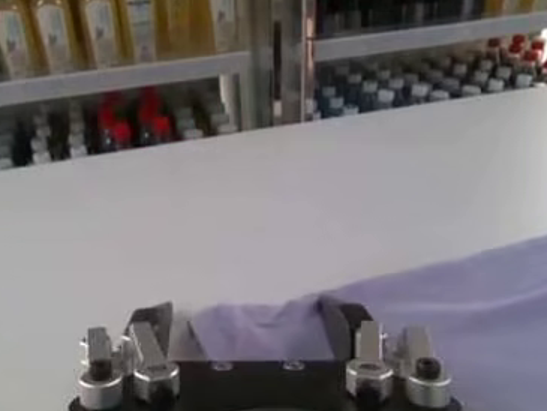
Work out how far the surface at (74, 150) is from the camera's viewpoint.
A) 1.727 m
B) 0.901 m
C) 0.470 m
B

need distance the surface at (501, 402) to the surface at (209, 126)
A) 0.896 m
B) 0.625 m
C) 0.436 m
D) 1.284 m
A

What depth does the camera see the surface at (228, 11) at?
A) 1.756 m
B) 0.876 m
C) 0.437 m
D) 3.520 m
B

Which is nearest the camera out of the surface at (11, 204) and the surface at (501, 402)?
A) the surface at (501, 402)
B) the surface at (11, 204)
A

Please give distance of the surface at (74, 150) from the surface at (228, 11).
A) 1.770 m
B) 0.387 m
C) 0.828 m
B

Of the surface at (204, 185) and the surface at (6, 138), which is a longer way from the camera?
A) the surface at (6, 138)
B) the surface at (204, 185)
A

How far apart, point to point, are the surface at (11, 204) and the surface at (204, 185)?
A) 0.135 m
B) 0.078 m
A

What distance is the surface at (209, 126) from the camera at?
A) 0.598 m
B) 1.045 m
B

